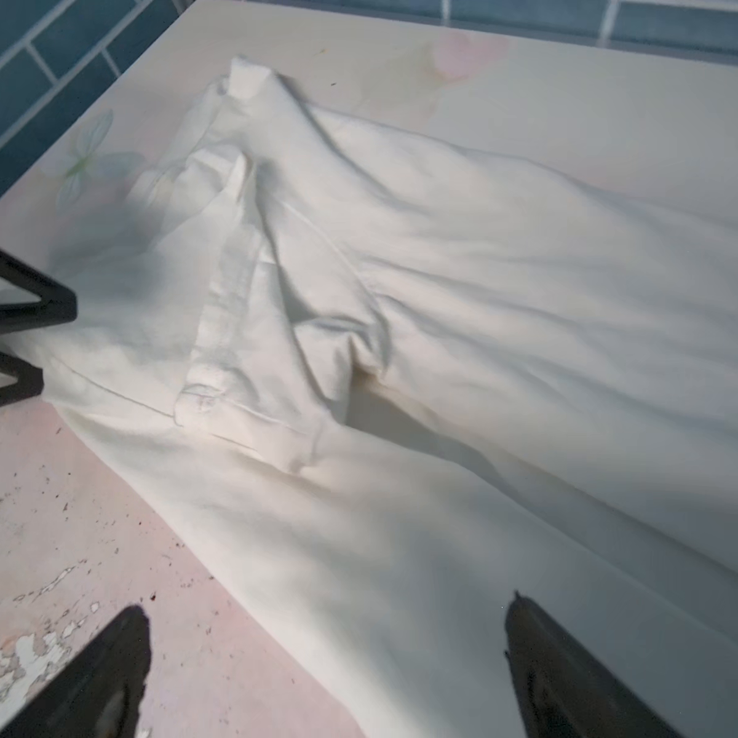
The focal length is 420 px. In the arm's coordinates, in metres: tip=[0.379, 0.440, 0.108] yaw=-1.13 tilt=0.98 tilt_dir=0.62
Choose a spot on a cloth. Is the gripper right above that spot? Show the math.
Cloth: at (444, 380)
Going straight down, the gripper lands at: (372, 619)
Gap right in the image ≈ 0.042 m
Gap up in the image ≈ 0.095 m
Image right, in the arm's axes = (cos(yaw), sin(yaw)) = (cos(-1.13), sin(-1.13)) = (0.427, -0.904)
Image up, in the arm's axes = (-sin(yaw), cos(yaw)) = (0.904, 0.427)
Move = gap right × image right + gap up × image up = 0.042 × (0.427, -0.904) + 0.095 × (0.904, 0.427) = (0.104, 0.003) m
Goal = tip + move = (0.379, 0.440) + (0.104, 0.003) = (0.483, 0.443) m
Length of the move = √(0.104² + 0.003²) = 0.104 m
Lined up (within 0.02 m)? 0.104 ≥ 0.02, so no
